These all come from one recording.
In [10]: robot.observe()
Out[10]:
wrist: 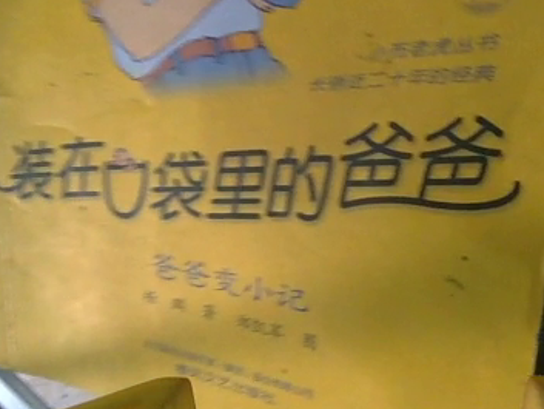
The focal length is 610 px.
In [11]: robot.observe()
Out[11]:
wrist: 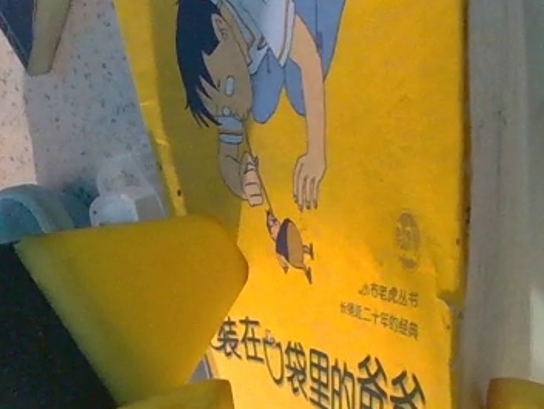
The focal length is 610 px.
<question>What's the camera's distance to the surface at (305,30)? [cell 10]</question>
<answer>About 4.5 in.</answer>
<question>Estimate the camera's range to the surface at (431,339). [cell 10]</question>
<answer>4.6 in, roughly.</answer>
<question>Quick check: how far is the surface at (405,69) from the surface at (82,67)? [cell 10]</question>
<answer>Around 3.0 in, point to point.</answer>
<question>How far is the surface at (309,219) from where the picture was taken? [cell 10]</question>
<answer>Looks like 4.9 in.</answer>
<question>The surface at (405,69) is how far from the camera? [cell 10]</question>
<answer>4.2 in, roughly.</answer>
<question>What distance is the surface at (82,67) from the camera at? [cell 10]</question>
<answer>5.6 in from the camera.</answer>
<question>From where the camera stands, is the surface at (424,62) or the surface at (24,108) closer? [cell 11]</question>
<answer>The closer one is the surface at (424,62).</answer>
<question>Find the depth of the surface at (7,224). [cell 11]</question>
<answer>Roughly 9.6 in from the viewpoint.</answer>
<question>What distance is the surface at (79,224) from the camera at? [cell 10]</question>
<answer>The camera is 6.1 in from the surface at (79,224).</answer>
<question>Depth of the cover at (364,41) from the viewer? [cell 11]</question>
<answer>The cover at (364,41) sits about 3.7 in away.</answer>
